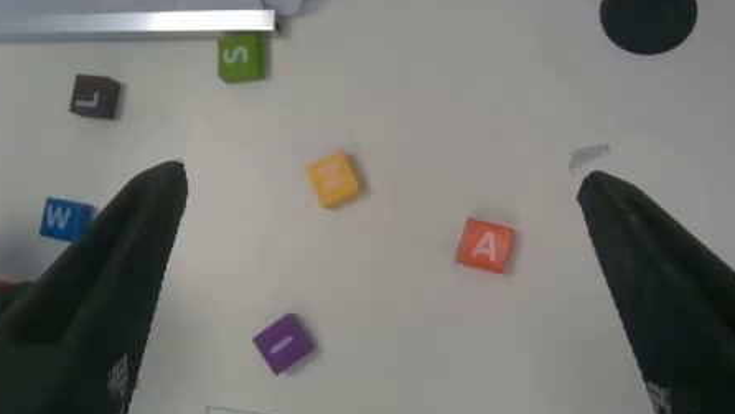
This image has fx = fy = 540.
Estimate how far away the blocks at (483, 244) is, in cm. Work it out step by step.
Physical size ≈ 3.3 cm
Edge pixels: (461, 239), (512, 252)
Size in the image = √((512 − 461)² + (252 − 239)²) = 53 px
Depth = focal length × physical size ÷ size in the image = 540 × 3.3 ÷ 53 = 33.6 cm
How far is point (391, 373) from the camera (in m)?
0.356
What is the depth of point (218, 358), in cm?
37.8
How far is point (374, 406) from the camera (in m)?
0.356
